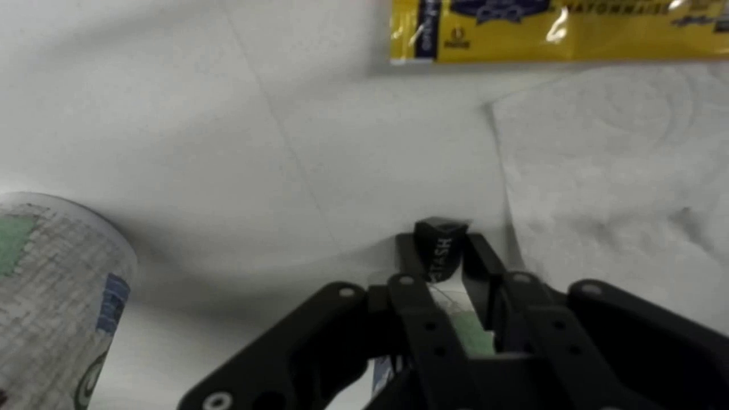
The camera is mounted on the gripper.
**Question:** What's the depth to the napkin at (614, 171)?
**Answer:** Around 14.9 centimeters.

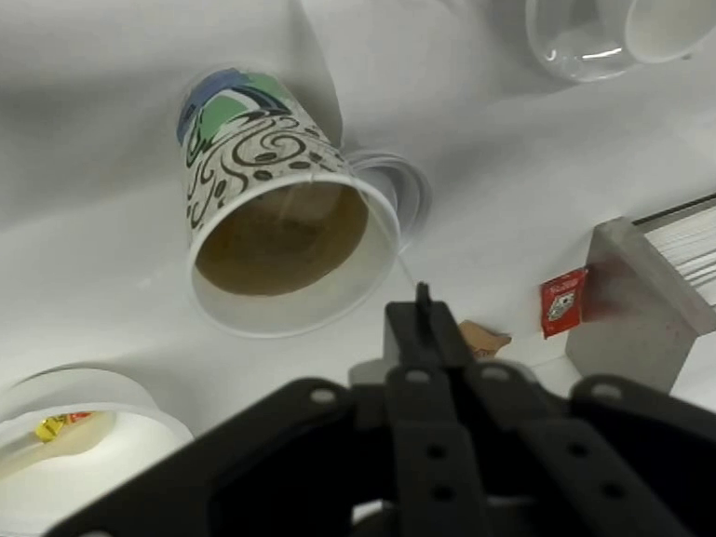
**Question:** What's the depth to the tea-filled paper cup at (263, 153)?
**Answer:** Around 25.8 centimeters.

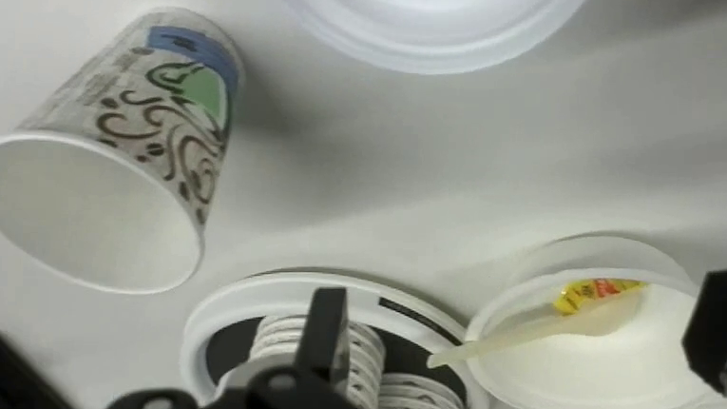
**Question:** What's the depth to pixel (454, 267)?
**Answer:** Around 43.6 centimeters.

